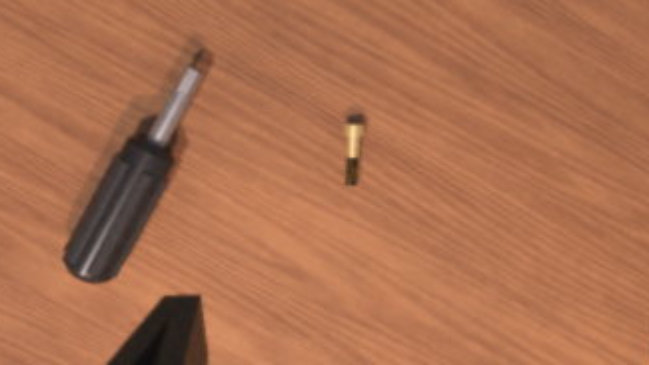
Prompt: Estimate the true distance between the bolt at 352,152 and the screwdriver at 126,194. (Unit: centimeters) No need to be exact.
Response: 8 centimeters

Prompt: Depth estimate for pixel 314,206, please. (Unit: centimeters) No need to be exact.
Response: 33 centimeters

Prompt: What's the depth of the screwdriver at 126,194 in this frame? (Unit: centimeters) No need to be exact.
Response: 31 centimeters

